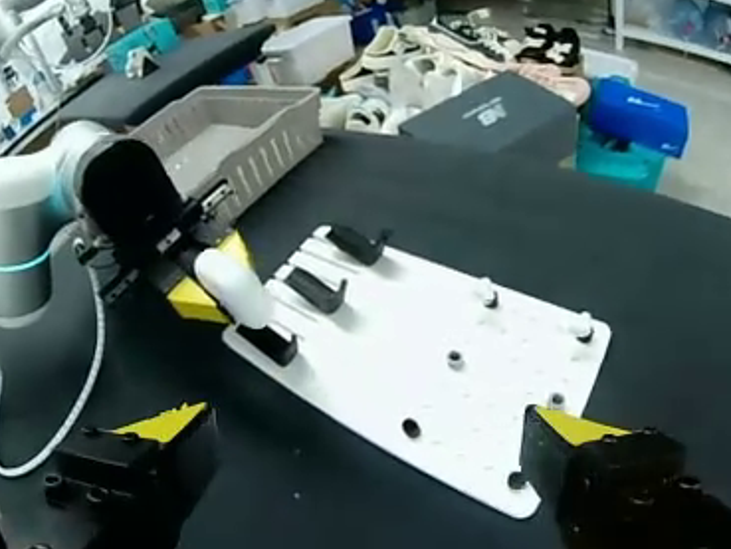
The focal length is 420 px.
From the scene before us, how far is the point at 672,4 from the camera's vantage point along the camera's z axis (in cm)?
181.4

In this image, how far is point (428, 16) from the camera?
10.815ft

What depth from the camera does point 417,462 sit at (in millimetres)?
256

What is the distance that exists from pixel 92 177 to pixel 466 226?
330 mm

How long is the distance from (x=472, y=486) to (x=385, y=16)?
11.901 feet

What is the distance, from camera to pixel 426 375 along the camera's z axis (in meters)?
0.297

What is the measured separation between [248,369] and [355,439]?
119 mm

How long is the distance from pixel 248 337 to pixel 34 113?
10.774 ft

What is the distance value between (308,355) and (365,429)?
0.272ft

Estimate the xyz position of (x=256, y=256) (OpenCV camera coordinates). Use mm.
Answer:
(-119, -19, 446)

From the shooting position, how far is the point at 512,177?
1.414 ft

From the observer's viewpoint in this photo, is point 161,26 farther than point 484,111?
Yes

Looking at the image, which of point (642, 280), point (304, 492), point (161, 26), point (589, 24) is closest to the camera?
point (304, 492)

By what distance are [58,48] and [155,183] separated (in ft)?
13.686

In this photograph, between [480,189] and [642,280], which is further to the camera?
[480,189]

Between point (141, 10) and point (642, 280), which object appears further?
point (141, 10)

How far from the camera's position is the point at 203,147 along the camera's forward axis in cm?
68.6

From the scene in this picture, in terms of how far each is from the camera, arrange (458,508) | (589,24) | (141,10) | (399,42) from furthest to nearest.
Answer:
(589,24), (141,10), (399,42), (458,508)

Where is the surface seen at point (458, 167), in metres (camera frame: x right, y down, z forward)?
(0.108, -0.124, 0.465)

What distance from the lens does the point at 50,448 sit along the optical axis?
330 mm

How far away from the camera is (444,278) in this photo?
35.3 cm

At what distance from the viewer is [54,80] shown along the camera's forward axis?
86.69 inches

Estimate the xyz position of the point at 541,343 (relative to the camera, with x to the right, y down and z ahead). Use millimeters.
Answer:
(130, 52, 288)
